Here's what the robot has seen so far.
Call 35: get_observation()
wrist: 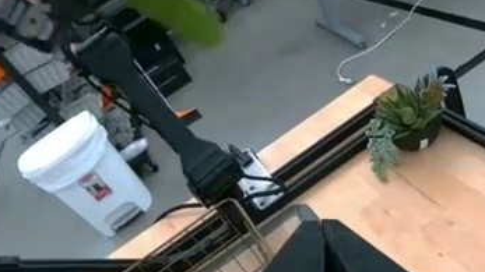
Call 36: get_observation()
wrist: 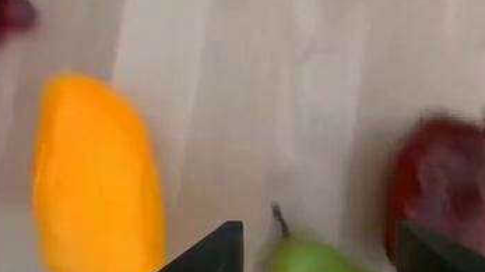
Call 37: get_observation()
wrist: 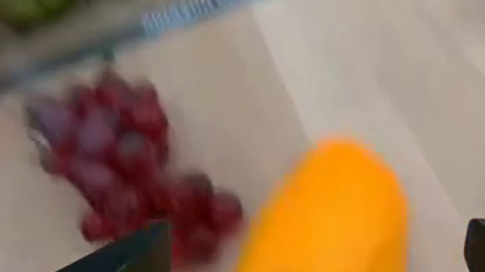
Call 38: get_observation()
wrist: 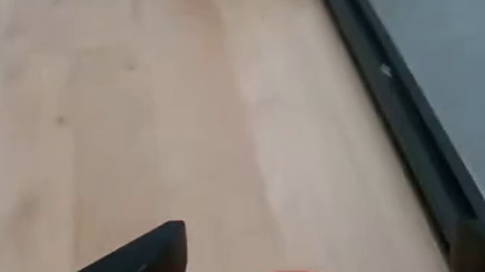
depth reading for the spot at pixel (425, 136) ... 20 centimeters
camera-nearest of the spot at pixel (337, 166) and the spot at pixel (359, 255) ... The spot at pixel (359, 255)
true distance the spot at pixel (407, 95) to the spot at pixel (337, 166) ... 5 centimeters
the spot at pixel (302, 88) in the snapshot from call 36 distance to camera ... 26 centimeters
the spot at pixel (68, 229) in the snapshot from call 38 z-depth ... 22 centimeters
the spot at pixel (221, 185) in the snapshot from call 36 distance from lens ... 25 centimeters
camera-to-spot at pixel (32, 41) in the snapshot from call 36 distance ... 25 centimeters
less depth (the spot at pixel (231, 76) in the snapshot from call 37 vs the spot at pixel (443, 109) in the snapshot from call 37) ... The spot at pixel (443, 109) in the snapshot from call 37
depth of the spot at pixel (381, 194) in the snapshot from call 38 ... 20 centimeters
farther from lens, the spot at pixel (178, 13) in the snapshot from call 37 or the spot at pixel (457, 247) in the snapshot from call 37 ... The spot at pixel (178, 13) in the snapshot from call 37
